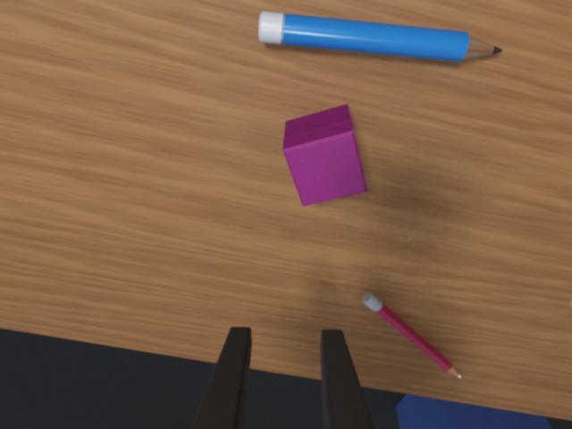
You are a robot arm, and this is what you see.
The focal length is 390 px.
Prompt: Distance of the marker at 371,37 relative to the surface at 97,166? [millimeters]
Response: 162 millimeters

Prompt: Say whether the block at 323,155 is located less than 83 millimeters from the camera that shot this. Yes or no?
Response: No

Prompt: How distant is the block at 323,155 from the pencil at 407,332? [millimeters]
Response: 173 millimeters

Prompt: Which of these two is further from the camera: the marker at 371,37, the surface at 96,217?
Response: The surface at 96,217

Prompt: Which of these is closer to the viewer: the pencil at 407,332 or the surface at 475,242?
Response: The surface at 475,242

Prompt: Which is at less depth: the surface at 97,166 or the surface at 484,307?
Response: The surface at 97,166

